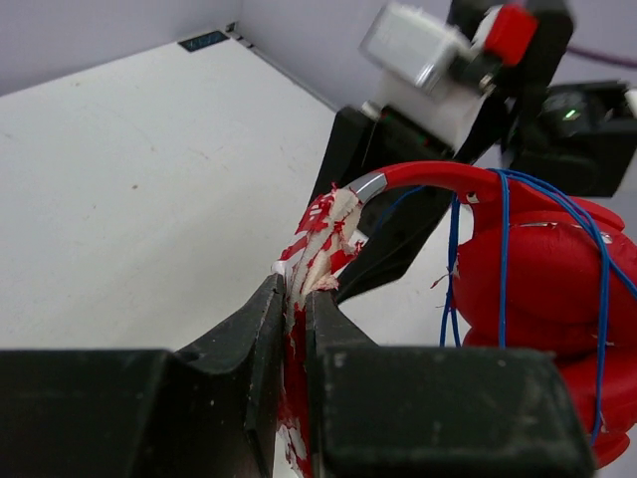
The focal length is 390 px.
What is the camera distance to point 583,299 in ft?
0.52

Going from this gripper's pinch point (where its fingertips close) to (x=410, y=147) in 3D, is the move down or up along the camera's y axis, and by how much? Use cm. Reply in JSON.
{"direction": "up", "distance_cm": 6.9}

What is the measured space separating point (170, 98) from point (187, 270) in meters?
0.31

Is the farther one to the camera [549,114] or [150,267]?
[150,267]

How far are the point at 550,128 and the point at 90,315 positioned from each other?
42.9 centimetres

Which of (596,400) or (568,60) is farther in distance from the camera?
(568,60)

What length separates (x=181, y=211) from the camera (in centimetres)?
50.2

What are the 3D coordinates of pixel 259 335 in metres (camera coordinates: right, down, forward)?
(-0.012, 0.021, 0.089)

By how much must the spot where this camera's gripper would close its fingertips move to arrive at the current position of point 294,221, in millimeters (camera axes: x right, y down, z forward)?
(-18, -47, 404)

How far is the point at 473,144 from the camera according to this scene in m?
0.25

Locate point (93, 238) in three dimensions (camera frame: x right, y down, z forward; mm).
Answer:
(-249, -5, 444)

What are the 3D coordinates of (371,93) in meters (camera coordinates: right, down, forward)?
(0.116, -0.285, 0.742)

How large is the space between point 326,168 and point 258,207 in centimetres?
31.2

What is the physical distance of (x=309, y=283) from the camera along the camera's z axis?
126 millimetres

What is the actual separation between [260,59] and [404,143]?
62.4 cm

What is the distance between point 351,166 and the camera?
239mm

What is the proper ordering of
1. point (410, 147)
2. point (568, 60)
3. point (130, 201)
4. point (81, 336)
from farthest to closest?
point (568, 60), point (130, 201), point (81, 336), point (410, 147)

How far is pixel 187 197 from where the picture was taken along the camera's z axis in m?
0.52

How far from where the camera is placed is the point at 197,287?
0.45 meters

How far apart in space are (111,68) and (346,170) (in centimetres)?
54.2

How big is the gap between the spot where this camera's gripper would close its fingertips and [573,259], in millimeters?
109

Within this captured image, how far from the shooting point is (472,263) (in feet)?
0.58

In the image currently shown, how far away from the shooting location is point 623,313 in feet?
0.51

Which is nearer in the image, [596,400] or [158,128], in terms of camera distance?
[596,400]

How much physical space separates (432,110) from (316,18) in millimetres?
623

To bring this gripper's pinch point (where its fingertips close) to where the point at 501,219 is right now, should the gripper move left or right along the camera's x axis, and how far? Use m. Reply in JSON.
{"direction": "right", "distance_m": 0.086}

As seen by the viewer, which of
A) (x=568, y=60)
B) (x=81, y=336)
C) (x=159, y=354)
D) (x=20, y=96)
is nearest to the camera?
(x=159, y=354)
